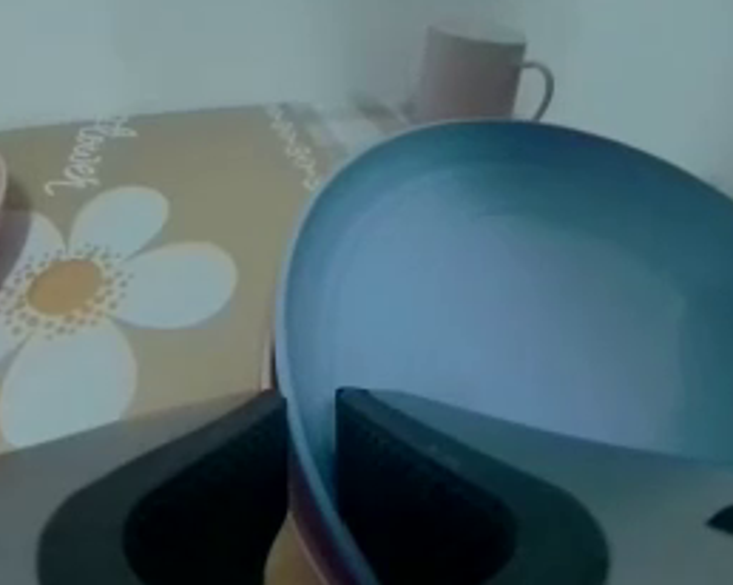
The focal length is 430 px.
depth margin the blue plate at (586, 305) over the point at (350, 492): 9 centimeters
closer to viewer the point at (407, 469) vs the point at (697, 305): the point at (407, 469)
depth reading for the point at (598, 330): 19 centimeters
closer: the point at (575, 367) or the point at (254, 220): the point at (575, 367)
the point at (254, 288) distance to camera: 21 centimeters
